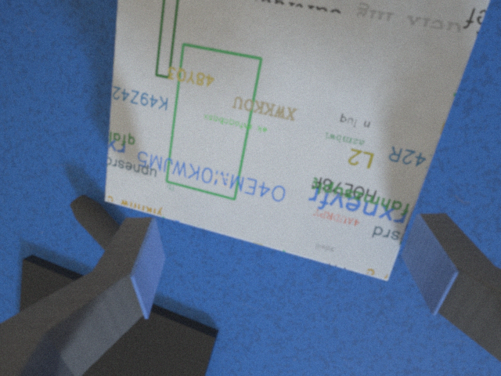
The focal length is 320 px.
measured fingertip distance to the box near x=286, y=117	3.9 centimeters
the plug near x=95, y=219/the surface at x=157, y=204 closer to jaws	The surface at x=157, y=204
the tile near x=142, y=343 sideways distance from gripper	Left 6.5 centimeters
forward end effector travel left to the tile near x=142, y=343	1.1 centimeters
